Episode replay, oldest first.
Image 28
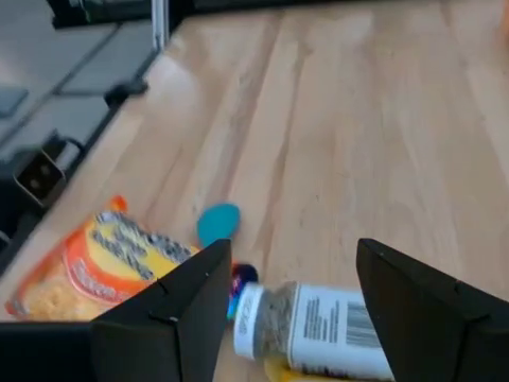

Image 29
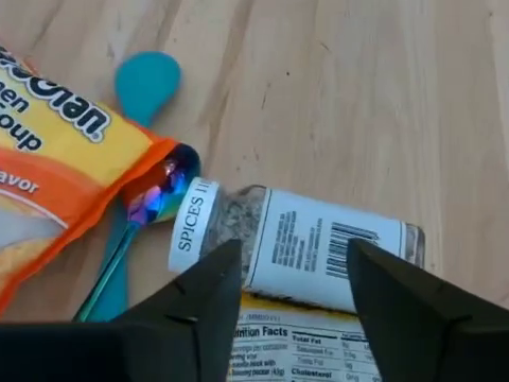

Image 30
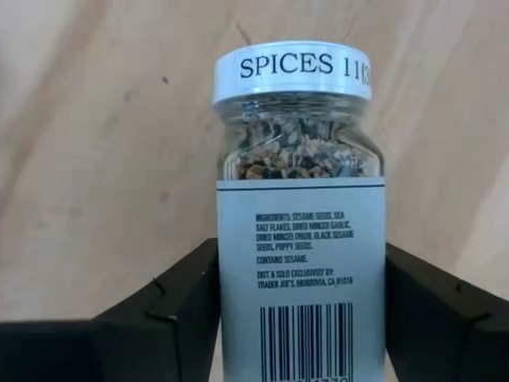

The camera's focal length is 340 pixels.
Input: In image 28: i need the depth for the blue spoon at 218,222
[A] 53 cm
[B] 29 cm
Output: [B]
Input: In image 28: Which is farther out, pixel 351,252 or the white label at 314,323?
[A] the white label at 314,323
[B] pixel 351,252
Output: [B]
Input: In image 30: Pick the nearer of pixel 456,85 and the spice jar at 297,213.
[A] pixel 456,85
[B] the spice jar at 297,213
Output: [B]
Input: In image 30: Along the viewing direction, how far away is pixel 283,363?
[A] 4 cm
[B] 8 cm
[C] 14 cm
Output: [B]
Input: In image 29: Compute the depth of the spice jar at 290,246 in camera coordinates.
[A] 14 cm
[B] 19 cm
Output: [A]
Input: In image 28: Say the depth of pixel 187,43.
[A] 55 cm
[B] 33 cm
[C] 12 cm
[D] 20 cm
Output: [A]
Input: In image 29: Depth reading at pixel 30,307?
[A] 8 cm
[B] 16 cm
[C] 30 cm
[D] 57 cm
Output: [B]
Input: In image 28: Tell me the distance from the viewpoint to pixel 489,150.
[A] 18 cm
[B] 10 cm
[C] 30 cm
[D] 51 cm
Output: [C]
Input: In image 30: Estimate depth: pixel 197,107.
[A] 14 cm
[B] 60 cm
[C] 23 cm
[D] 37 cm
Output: [A]
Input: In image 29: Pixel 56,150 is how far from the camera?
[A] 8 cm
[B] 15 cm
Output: [B]
